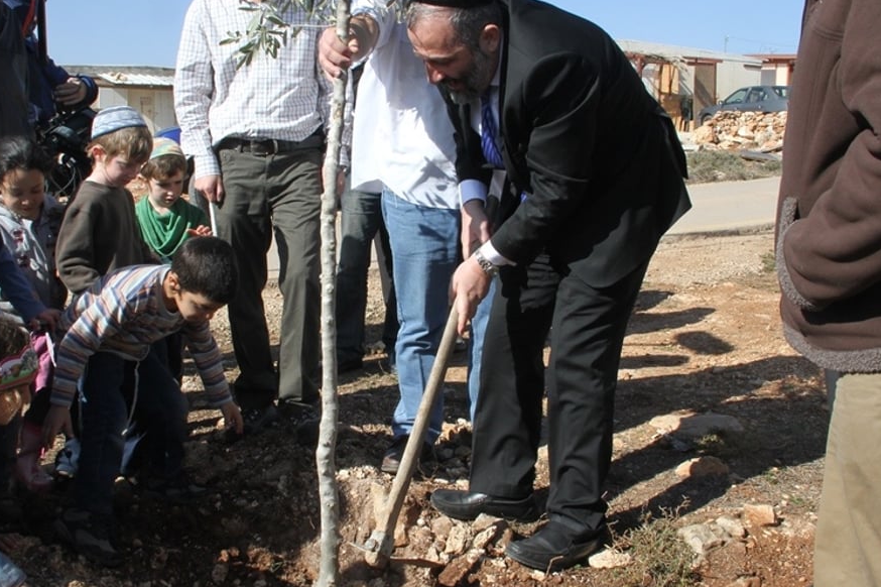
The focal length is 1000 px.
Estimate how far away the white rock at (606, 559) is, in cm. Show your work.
Opposite edges: (587, 558), (631, 558)
Real span ≈ 15.0 cm
Apparent span = 631 − 587 = 44 px
Depth = focal length × real span / apparent span = 1000 × 15.0 / 44 = 340.9 cm
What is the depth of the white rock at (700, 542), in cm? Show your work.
Opposite edges: (684, 526), (706, 556)
Real span ≈ 12.7 cm
Apparent span = √((706 − 684)² + (556 − 526)²) = 37 px
Depth = focal length × real span / apparent span = 1000 × 12.7 / 37 = 343.2 cm
